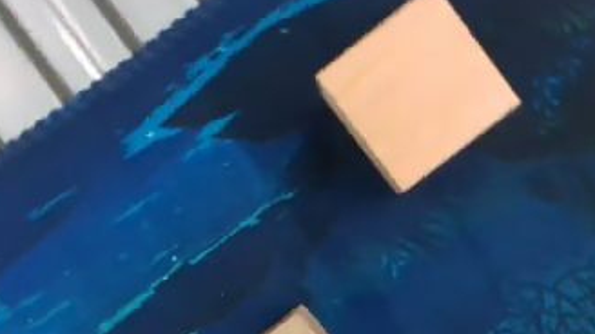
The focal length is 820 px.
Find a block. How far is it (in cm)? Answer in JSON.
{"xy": [416, 91], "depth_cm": 34.4}
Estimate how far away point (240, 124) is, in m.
0.399
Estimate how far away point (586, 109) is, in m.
0.409
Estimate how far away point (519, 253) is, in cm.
41.0
